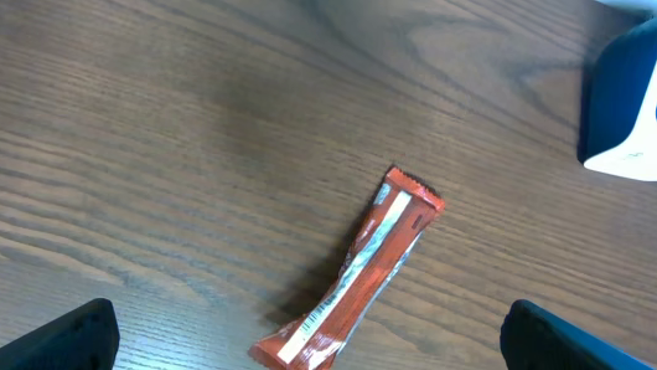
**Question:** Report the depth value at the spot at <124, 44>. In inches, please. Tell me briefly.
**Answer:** The estimated depth of the spot at <124, 44> from the camera is 11.4 inches.

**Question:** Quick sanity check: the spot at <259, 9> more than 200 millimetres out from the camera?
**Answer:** yes

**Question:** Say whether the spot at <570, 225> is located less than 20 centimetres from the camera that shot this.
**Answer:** no

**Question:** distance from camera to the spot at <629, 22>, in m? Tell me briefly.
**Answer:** The spot at <629, 22> lies at roughly 0.403 metres from the camera.

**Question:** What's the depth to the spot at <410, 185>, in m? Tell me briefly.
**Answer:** The distance between the lens and the spot at <410, 185> is 0.319 metres.

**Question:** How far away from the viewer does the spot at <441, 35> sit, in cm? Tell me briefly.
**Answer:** The spot at <441, 35> sits 35.2 centimetres from the camera.

